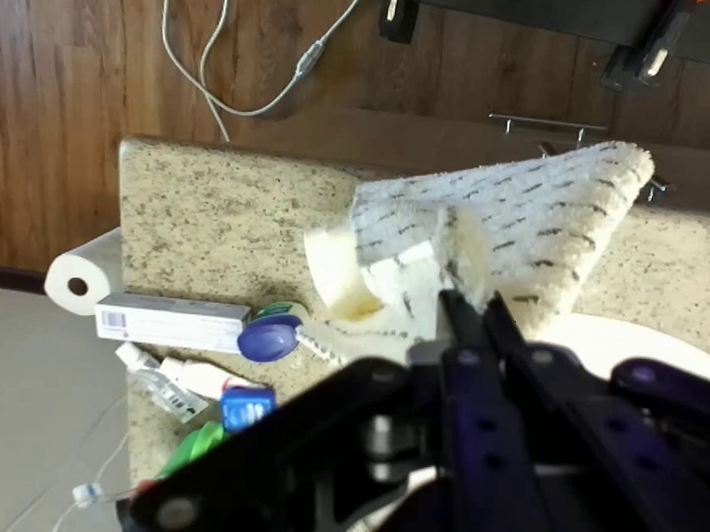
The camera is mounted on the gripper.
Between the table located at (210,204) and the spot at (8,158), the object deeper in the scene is the spot at (8,158).
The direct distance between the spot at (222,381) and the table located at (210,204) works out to 0.17 m.
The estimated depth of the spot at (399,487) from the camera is 0.12 m.
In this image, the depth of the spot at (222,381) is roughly 0.60 m.
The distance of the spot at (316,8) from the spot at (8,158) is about 0.92 m.
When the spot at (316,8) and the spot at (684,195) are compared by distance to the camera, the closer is the spot at (684,195).
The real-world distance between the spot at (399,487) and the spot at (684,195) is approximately 0.55 m.
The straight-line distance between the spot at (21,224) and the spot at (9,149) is 0.21 m.
